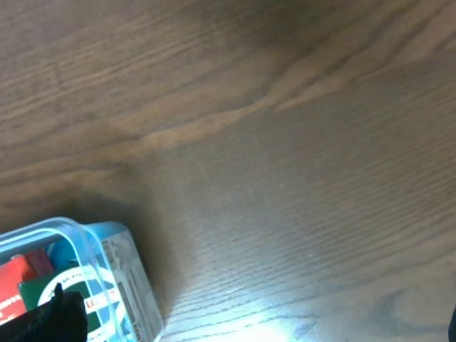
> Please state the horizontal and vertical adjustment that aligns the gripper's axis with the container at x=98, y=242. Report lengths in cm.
left: 11.4 centimetres, down: 6.3 centimetres
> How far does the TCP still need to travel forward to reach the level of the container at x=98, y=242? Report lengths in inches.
approximately 5.3 inches
